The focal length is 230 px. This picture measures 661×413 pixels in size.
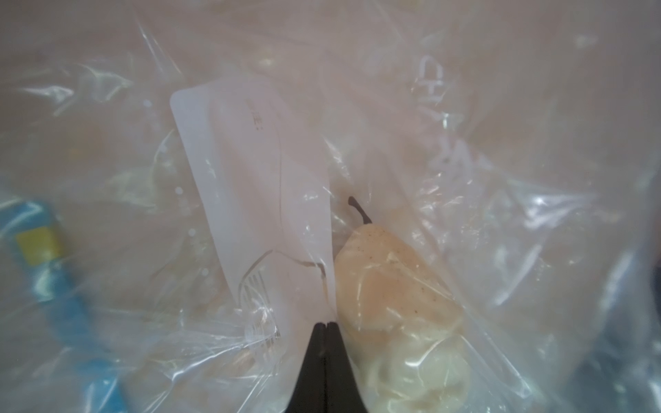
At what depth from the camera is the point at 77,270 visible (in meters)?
0.108

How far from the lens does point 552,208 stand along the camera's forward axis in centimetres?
22.4

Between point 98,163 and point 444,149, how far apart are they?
0.211 metres

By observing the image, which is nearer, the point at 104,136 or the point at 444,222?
the point at 104,136

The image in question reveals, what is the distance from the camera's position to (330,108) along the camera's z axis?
5.75 inches

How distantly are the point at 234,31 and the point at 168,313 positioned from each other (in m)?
0.146

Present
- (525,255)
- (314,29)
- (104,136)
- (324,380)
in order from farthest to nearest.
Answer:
(525,255) → (314,29) → (104,136) → (324,380)

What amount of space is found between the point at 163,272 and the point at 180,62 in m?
0.102

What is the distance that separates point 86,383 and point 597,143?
45.2 centimetres

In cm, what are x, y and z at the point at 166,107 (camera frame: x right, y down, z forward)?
(-8.1, -4.5, 11.8)

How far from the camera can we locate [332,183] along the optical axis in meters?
0.147

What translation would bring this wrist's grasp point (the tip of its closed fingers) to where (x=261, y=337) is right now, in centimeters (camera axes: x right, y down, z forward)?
(-3.8, 2.4, 4.0)

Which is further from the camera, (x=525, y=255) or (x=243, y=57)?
(x=525, y=255)

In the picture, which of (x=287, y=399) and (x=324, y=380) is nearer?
(x=324, y=380)

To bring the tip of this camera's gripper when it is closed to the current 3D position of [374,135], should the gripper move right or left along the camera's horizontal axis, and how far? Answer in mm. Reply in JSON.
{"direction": "right", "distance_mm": 32}

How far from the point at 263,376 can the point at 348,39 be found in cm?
20.3

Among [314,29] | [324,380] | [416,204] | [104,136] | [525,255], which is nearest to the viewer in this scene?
[324,380]

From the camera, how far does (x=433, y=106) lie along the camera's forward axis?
17.3cm

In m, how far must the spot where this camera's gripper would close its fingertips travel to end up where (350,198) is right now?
0.079

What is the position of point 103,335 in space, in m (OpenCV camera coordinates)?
(-0.108, 0.061, 0.112)

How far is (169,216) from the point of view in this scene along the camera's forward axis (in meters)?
0.120

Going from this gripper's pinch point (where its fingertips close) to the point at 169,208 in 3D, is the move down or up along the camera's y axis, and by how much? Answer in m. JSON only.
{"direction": "up", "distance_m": 0.048}

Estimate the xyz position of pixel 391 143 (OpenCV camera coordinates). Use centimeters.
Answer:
(4.6, -3.8, 16.2)

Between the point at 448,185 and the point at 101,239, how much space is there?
8.52 inches

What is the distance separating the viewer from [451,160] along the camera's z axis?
0.180m

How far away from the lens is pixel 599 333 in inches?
10.18

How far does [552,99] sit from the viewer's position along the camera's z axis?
0.723 ft
